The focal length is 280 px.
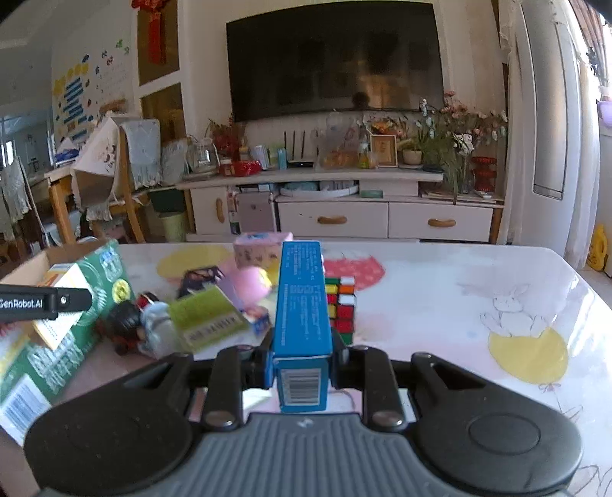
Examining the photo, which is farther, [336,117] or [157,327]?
[336,117]

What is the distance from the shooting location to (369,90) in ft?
4.10

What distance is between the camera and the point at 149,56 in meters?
1.35

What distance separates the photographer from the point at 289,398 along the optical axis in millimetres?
113

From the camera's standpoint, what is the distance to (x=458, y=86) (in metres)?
1.13

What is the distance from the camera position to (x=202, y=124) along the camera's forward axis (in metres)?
1.55

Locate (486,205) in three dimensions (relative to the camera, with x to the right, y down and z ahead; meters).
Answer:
(0.865, -0.303, 1.138)

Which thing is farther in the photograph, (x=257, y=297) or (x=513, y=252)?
(x=513, y=252)

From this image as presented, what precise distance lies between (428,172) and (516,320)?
3.587ft

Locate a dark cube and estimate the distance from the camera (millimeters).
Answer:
(201, 279), 305 millimeters

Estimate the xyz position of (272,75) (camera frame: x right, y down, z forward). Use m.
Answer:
(-0.180, -1.069, 1.304)

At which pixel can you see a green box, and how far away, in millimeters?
[207,317], 192 millimeters

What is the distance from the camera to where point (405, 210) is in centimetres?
125.1

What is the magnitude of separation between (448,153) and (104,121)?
1.84 meters

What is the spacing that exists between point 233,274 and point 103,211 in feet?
5.51

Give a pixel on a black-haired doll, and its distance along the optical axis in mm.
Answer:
(124, 321), 266 mm

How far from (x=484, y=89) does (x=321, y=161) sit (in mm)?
1029

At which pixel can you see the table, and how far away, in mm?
(459, 306), 307 mm

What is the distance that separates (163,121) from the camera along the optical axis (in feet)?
5.19

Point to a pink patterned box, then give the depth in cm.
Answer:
(260, 250), 35.1 cm

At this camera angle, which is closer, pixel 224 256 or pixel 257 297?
pixel 257 297

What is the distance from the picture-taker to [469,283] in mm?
348

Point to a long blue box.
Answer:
(303, 302)
